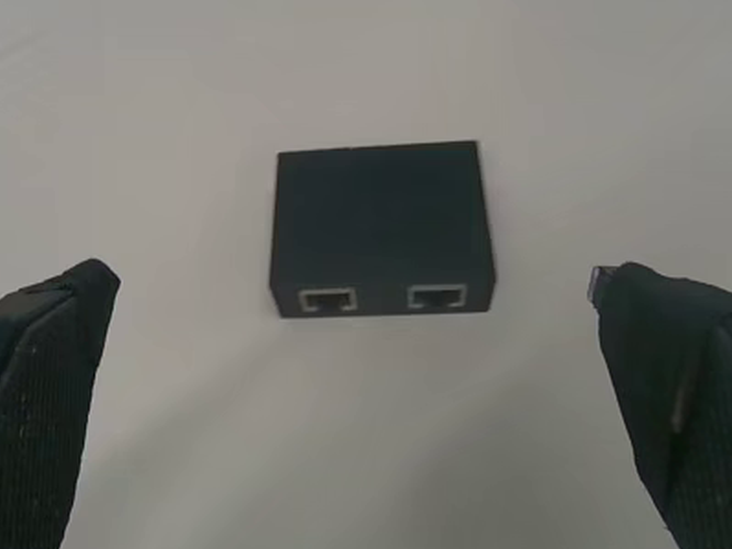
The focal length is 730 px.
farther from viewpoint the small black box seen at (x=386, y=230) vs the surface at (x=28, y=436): The small black box seen at (x=386, y=230)
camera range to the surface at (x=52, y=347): 7.5 cm
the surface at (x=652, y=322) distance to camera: 8.9 cm
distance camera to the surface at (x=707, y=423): 7.8 cm
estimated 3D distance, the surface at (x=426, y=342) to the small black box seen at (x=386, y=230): 2.8 cm
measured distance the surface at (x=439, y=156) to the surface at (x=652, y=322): 10.3 cm
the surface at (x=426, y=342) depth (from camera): 17.0 cm
